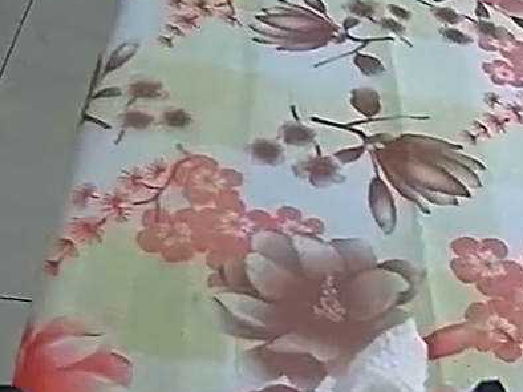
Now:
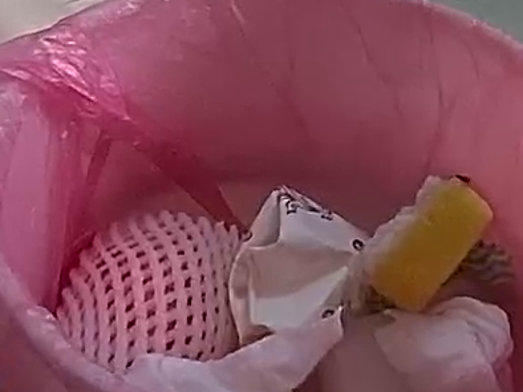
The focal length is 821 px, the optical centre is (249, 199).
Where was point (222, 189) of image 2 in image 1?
out of view
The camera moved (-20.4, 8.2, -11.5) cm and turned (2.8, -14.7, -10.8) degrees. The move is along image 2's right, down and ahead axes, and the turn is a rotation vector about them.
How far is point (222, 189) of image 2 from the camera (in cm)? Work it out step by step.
Match in image 1: out of view, so can't triangulate
Depth ≈ 42.5 cm
